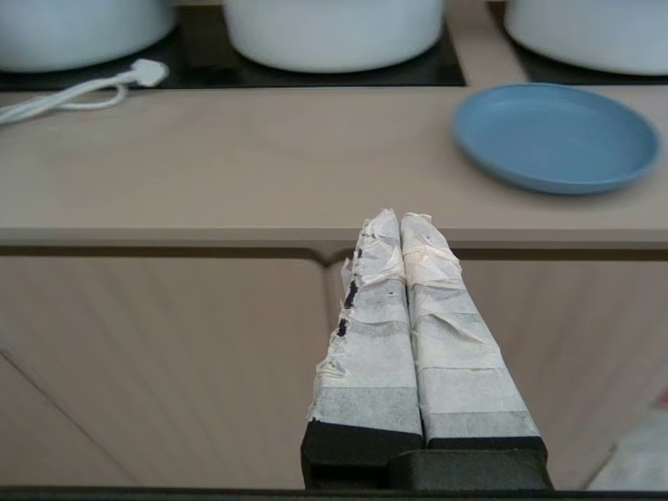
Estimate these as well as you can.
distance camera to the plate near (554, 136): 0.476 meters
pixel (78, 219) distance from lens: 0.430 meters
pixel (648, 287) observed depth: 0.418 meters
true distance the plate near (554, 136) to pixel (85, 346): 0.581 meters
depth at pixel (309, 356): 0.534 meters
viewer distance to pixel (85, 346): 0.546 meters
pixel (158, 26) / pixel (309, 356) distance: 0.539 meters
range to pixel (11, 144): 0.529 meters
